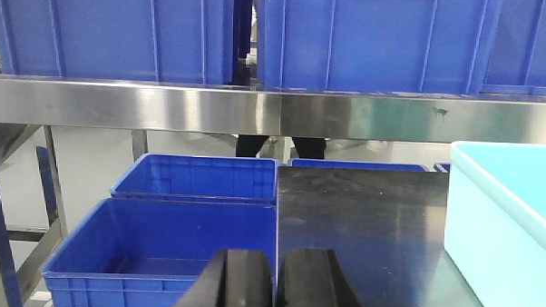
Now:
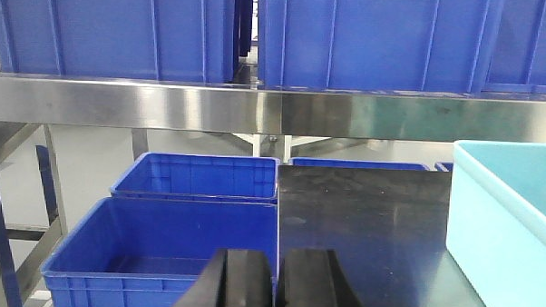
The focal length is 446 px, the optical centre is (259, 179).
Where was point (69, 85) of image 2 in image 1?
[69, 87]
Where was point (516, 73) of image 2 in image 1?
[514, 74]
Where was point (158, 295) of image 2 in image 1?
[158, 296]
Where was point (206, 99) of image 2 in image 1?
[205, 100]
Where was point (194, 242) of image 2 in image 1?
[194, 243]
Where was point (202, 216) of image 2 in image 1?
[202, 217]
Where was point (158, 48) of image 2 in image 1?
[158, 50]
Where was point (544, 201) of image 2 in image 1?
[541, 201]
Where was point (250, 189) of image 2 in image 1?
[250, 190]
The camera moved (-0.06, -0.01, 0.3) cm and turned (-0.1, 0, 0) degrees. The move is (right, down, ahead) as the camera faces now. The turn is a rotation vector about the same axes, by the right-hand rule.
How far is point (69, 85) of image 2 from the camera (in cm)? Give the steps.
In image 1: (69, 87)
Lens distortion: small
Without the rotation = (69, 87) rotated by (0.1, 0, 0) degrees = (69, 86)
Shift in y = 86 − 85 = 1 px, too small to triangulate
Estimated depth ≈ 56.8 cm
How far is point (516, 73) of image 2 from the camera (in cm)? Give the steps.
In image 1: (514, 74)
Lens distortion: small
Without the rotation = (514, 74) rotated by (0.1, 0, 0) degrees = (514, 73)
Shift in x = 514 − 516 = -2 px, too small to triangulate
Estimated depth ≈ 74.7 cm
